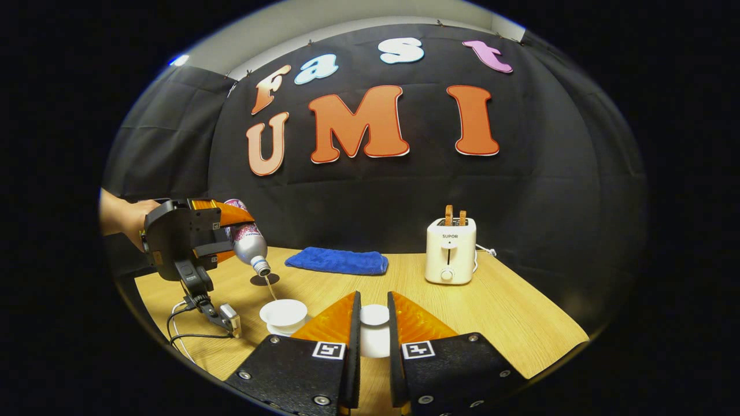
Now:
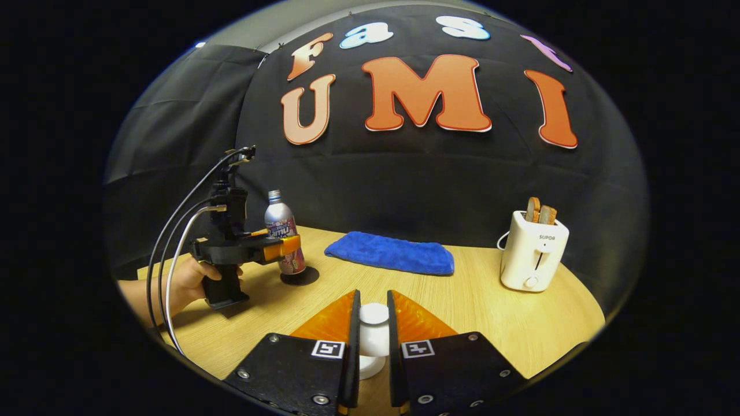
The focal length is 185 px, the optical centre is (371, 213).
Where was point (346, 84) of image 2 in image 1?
[297, 121]
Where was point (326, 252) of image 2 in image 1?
[286, 263]
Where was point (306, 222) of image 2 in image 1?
[271, 241]
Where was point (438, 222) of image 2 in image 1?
[375, 234]
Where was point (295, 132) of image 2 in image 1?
[258, 164]
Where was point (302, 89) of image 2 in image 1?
[262, 124]
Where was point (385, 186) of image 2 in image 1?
[329, 208]
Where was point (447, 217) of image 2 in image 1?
[381, 229]
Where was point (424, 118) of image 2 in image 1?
[354, 150]
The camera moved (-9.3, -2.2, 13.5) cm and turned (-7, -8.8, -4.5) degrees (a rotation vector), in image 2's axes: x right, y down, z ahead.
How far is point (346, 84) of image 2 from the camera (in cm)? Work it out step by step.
Same point in image 1: (297, 121)
Lens distortion: too large to triangulate
Estimated depth ≈ 51.3 cm
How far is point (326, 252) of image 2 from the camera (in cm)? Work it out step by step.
Same point in image 1: (286, 263)
Lens distortion: too large to triangulate
Estimated depth ≈ 53.2 cm
